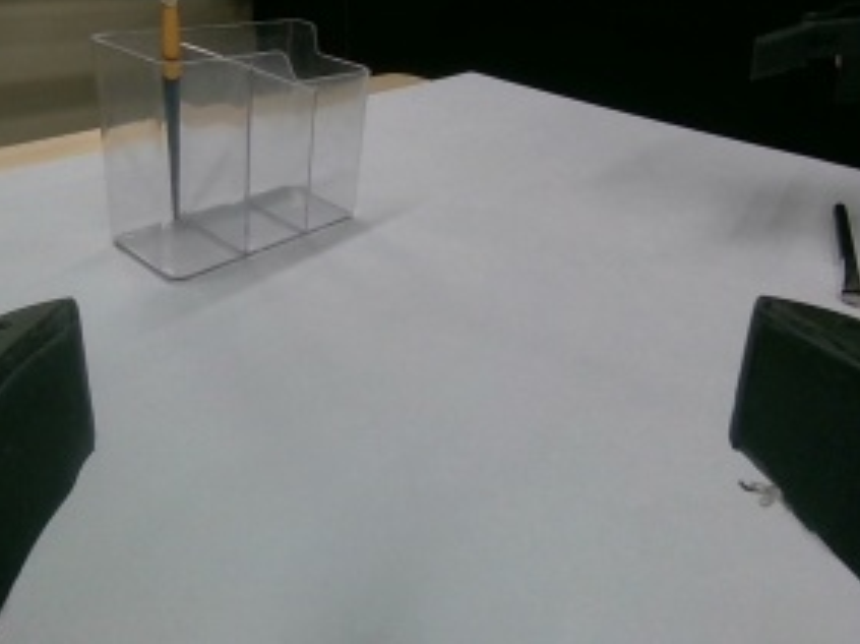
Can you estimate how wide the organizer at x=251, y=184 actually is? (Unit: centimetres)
~13.3 cm
